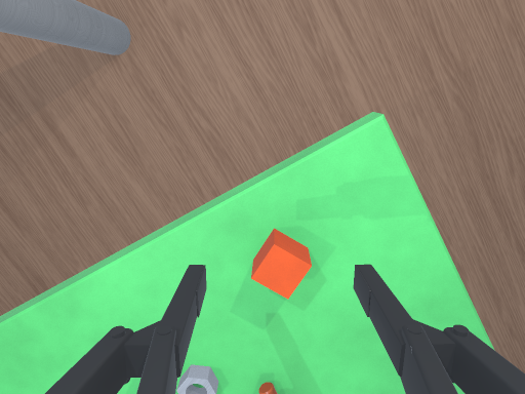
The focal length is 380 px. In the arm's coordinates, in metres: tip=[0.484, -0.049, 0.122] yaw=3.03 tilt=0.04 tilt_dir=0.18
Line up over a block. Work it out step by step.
Block: pixel (281, 264)
Where the gripper would land: (278, 219)
Error right in the image: about 0.002 m
Error up in the image: about -0.019 m
Image right, in the arm's axes = (cos(yaw), sin(yaw)) = (cos(3.03), sin(3.03)) = (-0.994, 0.111)
Image up, in the arm's axes = (-sin(yaw), cos(yaw)) = (-0.111, -0.994)
Move = error right * image right + error up * image up = 0.002 * (-0.994, 0.111) + (-0.019) * (-0.111, -0.994) = (0.000, 0.019) m
Target = tip + move = (0.484, -0.049) + (0.000, 0.019) = (0.484, -0.030) m
Length of the move = sqrt(0.000^2 + 0.019^2) = 0.019 m
Lined up to begin with (within 0.02 m)? 0.019 < 0.02, so yes
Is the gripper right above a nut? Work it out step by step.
Nut: pixel (198, 377)
Where the gripper would land: (278, 219)
Error right in the image: about -0.057 m
Error up in the image: about -0.119 m
Image right, in the arm's axes = (cos(yaw), sin(yaw)) = (cos(3.03), sin(3.03)) = (-0.994, 0.111)
Image up, in the arm's axes = (-sin(yaw), cos(yaw)) = (-0.111, -0.994)
Move = error right * image right + error up * image up = -0.057 * (-0.994, 0.111) + (-0.119) * (-0.111, -0.994) = (0.070, 0.112) m
Target = tip + move = (0.484, -0.049) + (0.070, 0.112) = (0.554, 0.063) m
Length of the move = sqrt(0.070^2 + 0.112^2) = 0.132 m
Lined up (within 0.02 m)? 0.132 >= 0.02, so no
